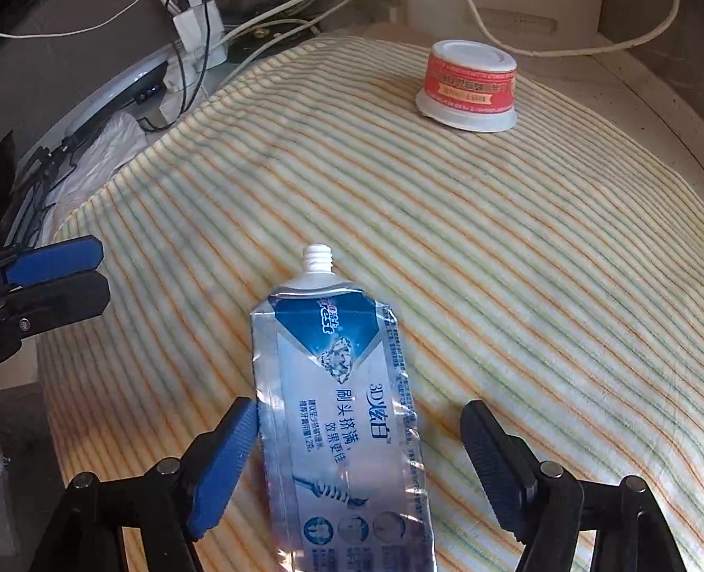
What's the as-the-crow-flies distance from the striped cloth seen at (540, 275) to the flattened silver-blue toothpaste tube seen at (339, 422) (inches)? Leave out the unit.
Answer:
4.2
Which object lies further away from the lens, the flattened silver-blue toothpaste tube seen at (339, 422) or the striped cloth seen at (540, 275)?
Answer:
striped cloth
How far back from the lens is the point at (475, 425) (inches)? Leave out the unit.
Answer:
3.5
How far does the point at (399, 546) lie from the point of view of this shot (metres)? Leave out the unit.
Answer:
0.078
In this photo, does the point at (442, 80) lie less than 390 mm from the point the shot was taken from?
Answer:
Yes.
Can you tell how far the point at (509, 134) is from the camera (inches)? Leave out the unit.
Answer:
6.9
